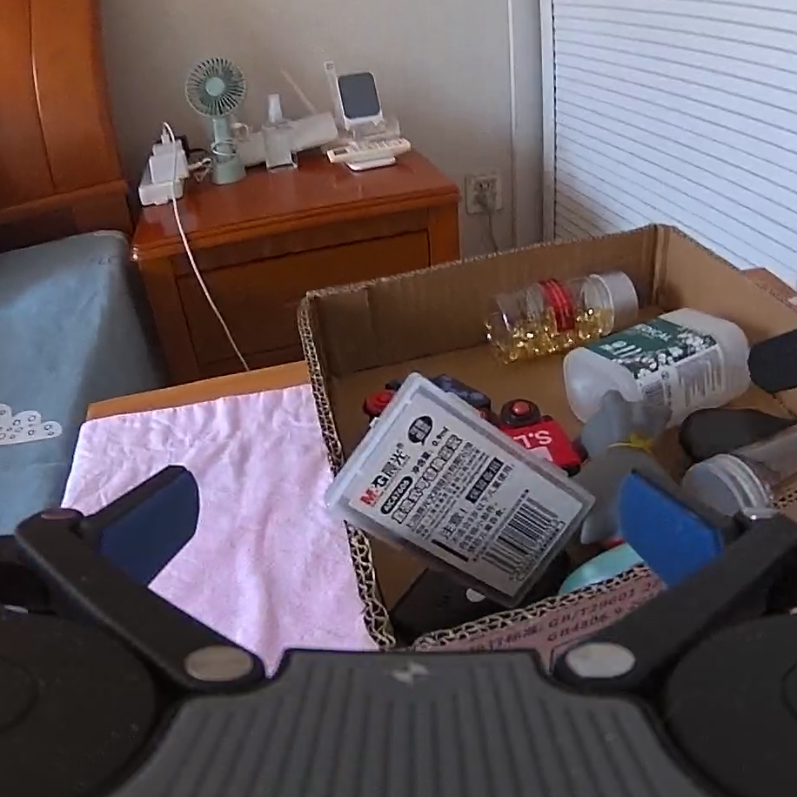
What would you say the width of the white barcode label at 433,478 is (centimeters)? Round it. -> Close to 5 centimeters.
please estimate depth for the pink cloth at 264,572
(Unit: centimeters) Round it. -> About 29 centimeters from the camera.
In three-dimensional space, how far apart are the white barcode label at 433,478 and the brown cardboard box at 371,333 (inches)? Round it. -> They're about 7 inches apart.
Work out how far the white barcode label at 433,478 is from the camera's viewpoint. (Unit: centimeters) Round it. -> The white barcode label at 433,478 sits about 21 centimeters away.
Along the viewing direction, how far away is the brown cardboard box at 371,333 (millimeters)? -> I'd say 397 millimeters.
